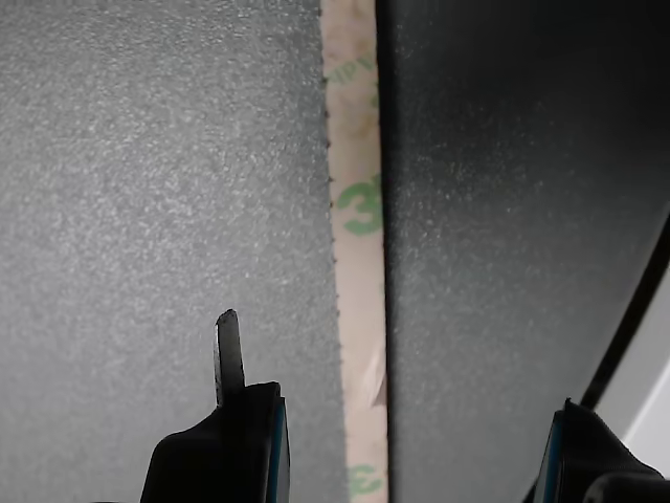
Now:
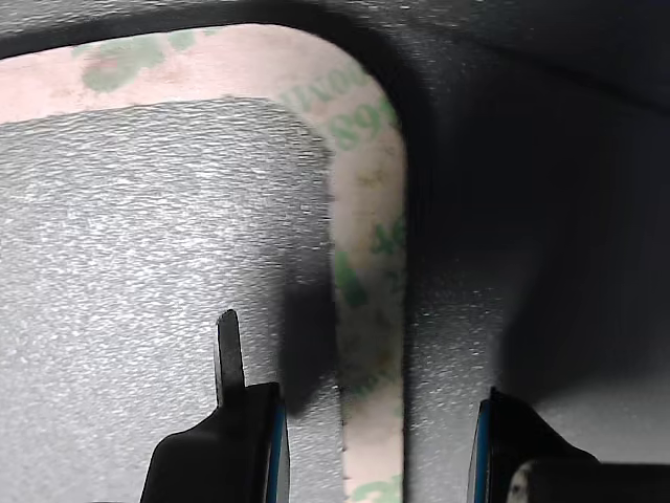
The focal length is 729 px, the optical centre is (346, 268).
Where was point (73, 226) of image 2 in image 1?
out of view
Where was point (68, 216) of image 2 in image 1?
out of view
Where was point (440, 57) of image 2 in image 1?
out of view
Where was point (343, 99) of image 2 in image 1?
out of view
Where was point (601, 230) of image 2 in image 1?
out of view
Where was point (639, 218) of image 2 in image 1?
out of view
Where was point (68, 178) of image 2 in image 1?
out of view
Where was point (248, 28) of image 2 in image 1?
out of view
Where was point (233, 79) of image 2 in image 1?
out of view
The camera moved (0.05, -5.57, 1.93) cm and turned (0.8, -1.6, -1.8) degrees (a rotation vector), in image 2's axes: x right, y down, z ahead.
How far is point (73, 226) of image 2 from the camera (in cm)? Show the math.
Match in image 1: out of view, so can't triangulate
Estimated depth ≈ 11.6 cm
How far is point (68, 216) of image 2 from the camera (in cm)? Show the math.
Match in image 1: out of view, so can't triangulate
Estimated depth ≈ 11.5 cm
